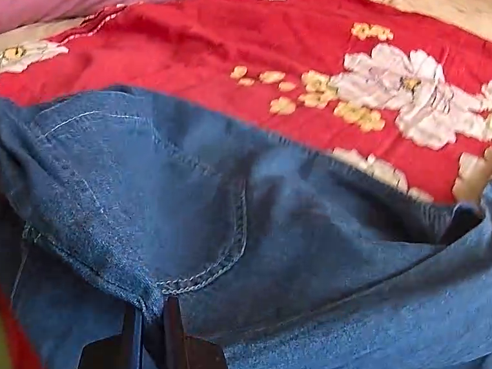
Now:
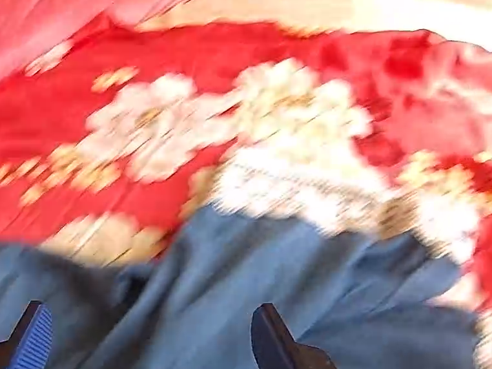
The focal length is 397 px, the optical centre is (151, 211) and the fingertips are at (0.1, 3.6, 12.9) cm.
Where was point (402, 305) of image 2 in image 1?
out of view
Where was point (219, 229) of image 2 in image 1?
out of view
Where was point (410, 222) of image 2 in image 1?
out of view
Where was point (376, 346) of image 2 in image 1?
out of view
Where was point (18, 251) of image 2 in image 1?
[304, 155]
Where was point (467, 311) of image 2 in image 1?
out of view
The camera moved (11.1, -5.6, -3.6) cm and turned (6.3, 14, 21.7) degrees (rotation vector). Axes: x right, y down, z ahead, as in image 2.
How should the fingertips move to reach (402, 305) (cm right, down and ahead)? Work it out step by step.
In image 1: out of view, so can't triangulate
Depth by eye ≈ 18.2 cm
Right of the camera ≈ 13.8 cm
Down from the camera ≈ 5.2 cm
Offset = (right, down, depth) − fingertips = (13.8, 5.2, 18.2) − (0.1, 3.6, 12.9) = (13.7, 1.6, 5.3) cm
Between the fingers? no
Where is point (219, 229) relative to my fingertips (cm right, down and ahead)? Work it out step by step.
In image 1: out of view, so can't triangulate
Depth by eye ≈ 26.0 cm
Right of the camera = (x − centre x) × depth ÷ focal length = (219 − 151) × 26.0 ÷ 397 = 4.5 cm
Down from the camera = (y − centre y) × depth ÷ focal length = (229 − 211) × 26.0 ÷ 397 = 1.2 cm
Offset = (right, down, depth) − fingertips = (4.5, 1.2, 26.0) − (0.1, 3.6, 12.9) = (4.4, -2.4, 13.1) cm
Between the fingers? no
